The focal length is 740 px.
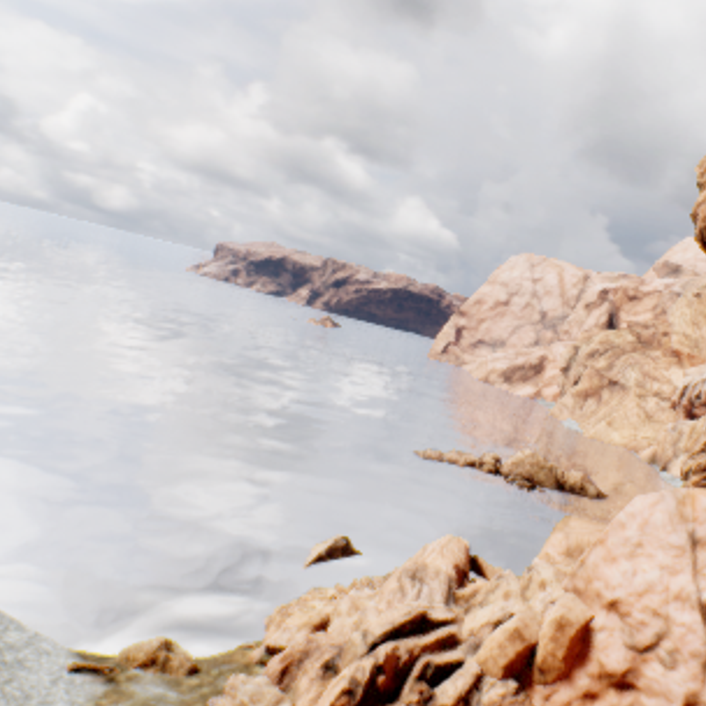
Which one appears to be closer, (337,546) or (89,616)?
(89,616)

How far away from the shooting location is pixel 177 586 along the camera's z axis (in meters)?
34.6

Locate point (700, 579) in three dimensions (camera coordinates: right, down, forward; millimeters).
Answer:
(9522, 6179, 19492)

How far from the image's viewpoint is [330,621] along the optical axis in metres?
28.0

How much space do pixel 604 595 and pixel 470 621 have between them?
485cm

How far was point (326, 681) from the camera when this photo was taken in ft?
80.1

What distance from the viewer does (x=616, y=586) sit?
21054 millimetres

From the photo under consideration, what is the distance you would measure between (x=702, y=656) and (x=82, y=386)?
56.6 m

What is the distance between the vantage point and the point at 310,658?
85.2ft

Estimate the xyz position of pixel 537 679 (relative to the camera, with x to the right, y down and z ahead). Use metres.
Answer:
(5.45, 9.23, 21.64)

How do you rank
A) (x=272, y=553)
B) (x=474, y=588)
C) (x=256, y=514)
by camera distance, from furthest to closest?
1. (x=256, y=514)
2. (x=272, y=553)
3. (x=474, y=588)

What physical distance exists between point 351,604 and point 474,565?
183 inches

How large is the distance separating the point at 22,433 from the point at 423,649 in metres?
36.0

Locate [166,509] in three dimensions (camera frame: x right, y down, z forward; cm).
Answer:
(-916, 795, 4307)

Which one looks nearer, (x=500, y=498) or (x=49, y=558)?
(x=49, y=558)

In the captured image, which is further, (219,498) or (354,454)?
(354,454)

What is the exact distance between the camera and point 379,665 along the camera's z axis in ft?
73.3

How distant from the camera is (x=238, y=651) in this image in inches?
1189

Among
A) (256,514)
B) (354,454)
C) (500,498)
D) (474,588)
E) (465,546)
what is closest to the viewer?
(474,588)

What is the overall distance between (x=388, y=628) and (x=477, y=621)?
116 inches

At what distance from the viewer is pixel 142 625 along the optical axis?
3108 centimetres

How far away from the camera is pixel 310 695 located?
2392 centimetres

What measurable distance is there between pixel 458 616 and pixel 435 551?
3.14 metres
